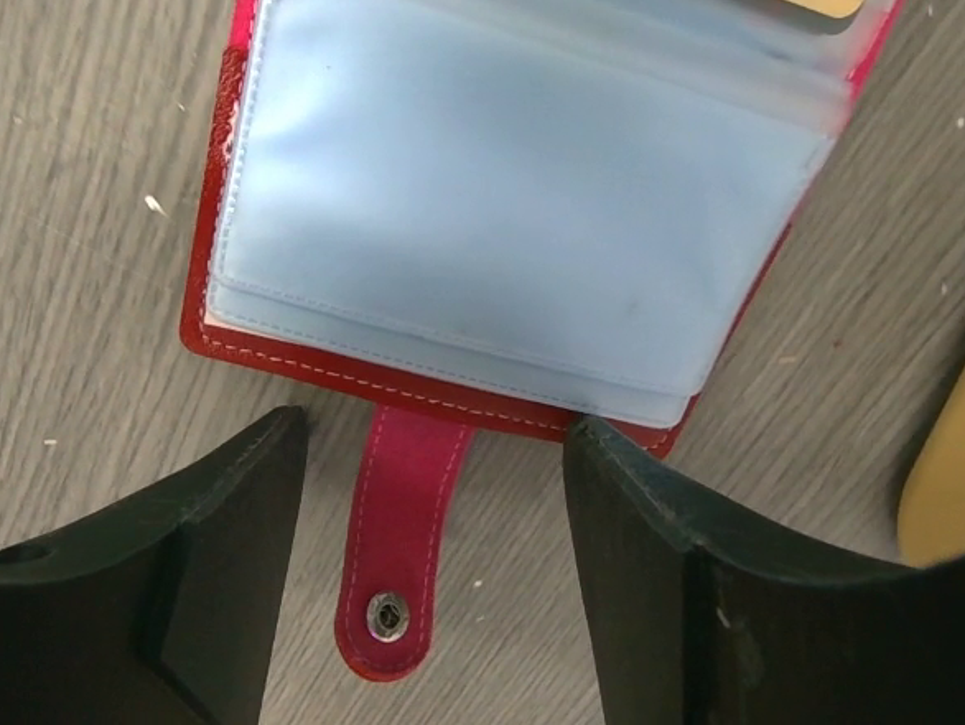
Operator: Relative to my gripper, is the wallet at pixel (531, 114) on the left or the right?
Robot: right
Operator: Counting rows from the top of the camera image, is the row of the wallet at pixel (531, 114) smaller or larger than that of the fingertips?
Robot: smaller
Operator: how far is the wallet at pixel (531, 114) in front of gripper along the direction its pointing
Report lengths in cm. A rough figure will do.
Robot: 2 cm
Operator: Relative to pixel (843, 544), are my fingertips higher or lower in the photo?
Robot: higher
